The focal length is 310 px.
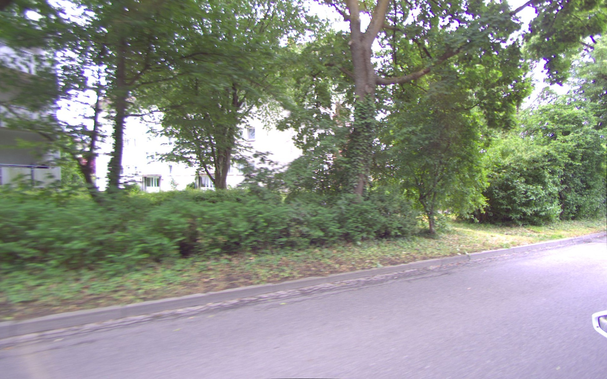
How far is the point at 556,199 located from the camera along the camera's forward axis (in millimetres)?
14637

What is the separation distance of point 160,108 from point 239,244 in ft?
11.8

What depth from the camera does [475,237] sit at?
888cm

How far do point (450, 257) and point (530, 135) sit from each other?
10102 mm

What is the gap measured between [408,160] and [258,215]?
5.34m

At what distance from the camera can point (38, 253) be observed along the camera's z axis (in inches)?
182

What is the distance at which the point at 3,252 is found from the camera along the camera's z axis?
3913 millimetres

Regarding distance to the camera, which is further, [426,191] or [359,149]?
[426,191]

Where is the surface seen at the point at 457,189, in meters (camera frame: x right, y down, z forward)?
(4.73, -0.08, 9.73)

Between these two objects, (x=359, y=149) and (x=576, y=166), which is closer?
(x=359, y=149)

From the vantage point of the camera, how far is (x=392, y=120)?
8.52 m

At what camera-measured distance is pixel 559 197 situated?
14.3 metres

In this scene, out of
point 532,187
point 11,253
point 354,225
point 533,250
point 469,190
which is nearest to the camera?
point 11,253

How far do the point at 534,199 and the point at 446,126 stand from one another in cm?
771

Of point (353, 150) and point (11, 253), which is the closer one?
point (11, 253)

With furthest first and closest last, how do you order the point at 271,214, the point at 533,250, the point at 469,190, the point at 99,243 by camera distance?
the point at 469,190, the point at 533,250, the point at 271,214, the point at 99,243

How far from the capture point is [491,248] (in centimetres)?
802

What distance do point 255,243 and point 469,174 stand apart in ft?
23.4

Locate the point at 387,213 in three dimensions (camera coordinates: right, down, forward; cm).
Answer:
(207, 54, 790)

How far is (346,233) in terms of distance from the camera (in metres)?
7.13

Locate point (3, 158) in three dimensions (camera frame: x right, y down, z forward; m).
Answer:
(-15.75, -1.70, 16.20)

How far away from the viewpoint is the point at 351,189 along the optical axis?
745cm

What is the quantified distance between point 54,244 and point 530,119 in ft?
57.0
